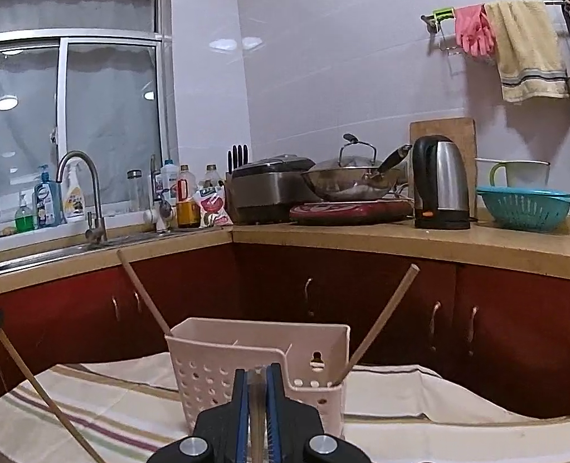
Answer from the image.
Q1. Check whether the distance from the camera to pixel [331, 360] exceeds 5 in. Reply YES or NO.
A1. YES.

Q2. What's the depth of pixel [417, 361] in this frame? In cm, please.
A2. The camera is 65.0 cm from pixel [417, 361].

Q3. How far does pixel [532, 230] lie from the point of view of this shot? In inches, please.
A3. About 27.9 in from the camera.

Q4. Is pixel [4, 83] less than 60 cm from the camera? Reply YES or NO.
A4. NO.

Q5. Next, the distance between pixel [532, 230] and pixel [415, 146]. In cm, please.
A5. The distance is about 37.6 cm.

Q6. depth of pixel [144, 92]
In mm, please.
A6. Estimated at 1621 mm.

